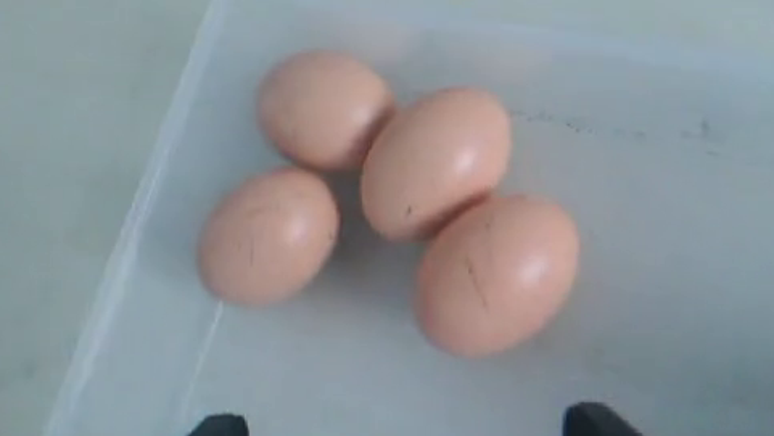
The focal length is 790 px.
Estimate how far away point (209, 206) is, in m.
0.332
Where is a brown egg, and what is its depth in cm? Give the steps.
Position in the image: (496, 277)
Edges: (418, 314), (576, 235)
Span in pixels = √((576 - 418)² + (314 - 235)²) = 177 px
Actual span ≈ 5.4 cm
Distance from the camera = focal length × actual span / span in pixels = 790 × 5.4 / 177 = 24.1 cm
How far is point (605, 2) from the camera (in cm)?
29.1
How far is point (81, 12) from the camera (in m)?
0.391
